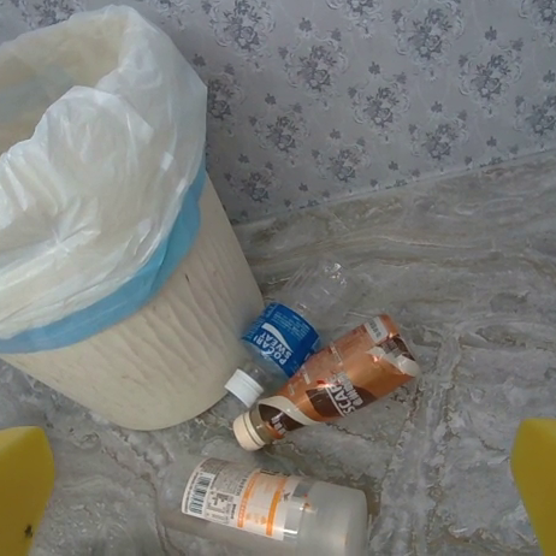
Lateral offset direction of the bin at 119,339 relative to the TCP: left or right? That's left.
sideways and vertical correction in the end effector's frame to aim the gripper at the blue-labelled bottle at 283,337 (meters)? The sideways and vertical offset from the gripper's axis to the blue-labelled bottle at 283,337 is 0.005m to the right and 0.159m down.
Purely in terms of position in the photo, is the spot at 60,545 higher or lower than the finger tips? The spot at 60,545 is lower in the photo.
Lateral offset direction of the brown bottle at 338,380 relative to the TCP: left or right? That's right.
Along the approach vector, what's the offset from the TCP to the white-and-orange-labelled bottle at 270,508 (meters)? Something like 0.152m.
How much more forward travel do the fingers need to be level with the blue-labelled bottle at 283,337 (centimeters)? The blue-labelled bottle at 283,337 is 27.7cm ahead.
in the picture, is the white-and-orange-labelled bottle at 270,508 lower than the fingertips Yep.
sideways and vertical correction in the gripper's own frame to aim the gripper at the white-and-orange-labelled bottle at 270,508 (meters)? The gripper should go 0.005m to the left and 0.217m down.
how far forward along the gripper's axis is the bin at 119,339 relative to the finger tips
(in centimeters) That'd be 21.6cm.
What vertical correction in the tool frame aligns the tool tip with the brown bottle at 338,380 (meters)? In the gripper's own frame, the vertical correction needed to align with the brown bottle at 338,380 is 0.170m down.
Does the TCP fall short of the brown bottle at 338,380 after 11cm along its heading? Yep.
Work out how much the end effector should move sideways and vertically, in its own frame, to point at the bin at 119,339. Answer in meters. The alignment correction needed for the bin at 119,339 in the tool frame is 0.114m to the left and 0.120m down.
